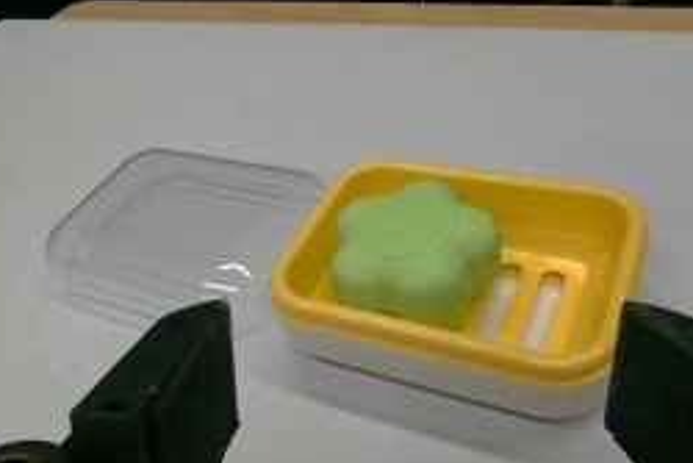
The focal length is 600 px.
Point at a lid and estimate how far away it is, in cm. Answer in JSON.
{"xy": [170, 242], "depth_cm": 31.5}
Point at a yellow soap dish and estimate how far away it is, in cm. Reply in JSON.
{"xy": [525, 359], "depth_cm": 18.9}
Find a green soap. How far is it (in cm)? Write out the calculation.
Pixel: (417, 256)
Opposite edges: (338, 231), (498, 267)
Size in the image = √((498 − 338)² + (267 − 231)²) = 164 px
True size ≈ 6.2 cm
Distance from the camera = focal length × true size / size in the image = 600 × 6.2 / 164 = 22.7 cm
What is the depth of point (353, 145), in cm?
34.3
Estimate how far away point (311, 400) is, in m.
0.236
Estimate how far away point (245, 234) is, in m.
0.309
